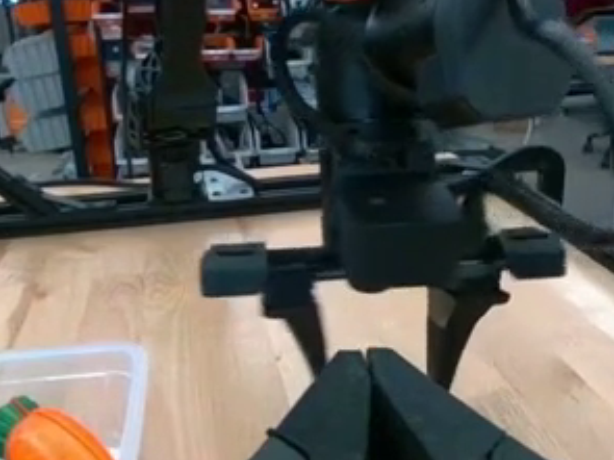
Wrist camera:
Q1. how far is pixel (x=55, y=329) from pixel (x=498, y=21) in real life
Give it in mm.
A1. 408

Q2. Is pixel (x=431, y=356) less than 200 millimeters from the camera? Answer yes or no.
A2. No.

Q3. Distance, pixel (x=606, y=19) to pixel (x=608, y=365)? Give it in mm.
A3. 2630

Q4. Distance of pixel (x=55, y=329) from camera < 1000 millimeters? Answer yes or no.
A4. Yes.

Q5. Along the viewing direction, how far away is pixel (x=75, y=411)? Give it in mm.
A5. 383

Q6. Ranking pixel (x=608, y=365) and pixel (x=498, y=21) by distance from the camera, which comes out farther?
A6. pixel (x=608, y=365)

